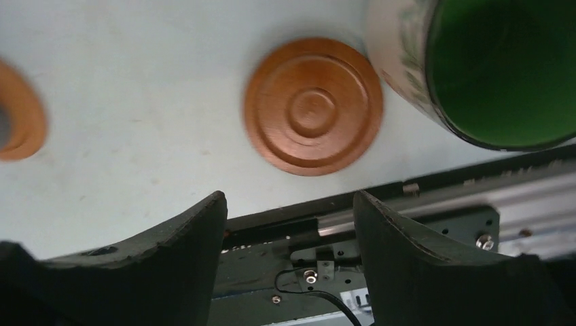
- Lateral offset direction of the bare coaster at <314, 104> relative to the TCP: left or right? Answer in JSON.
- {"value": "right"}
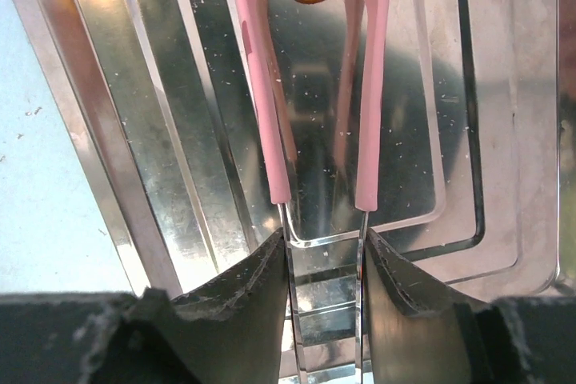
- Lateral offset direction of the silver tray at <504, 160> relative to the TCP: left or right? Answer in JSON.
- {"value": "right"}
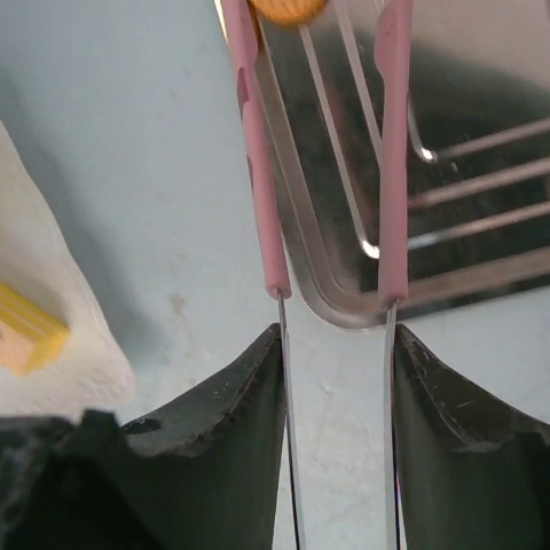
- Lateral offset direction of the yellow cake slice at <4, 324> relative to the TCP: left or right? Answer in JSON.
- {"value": "left"}
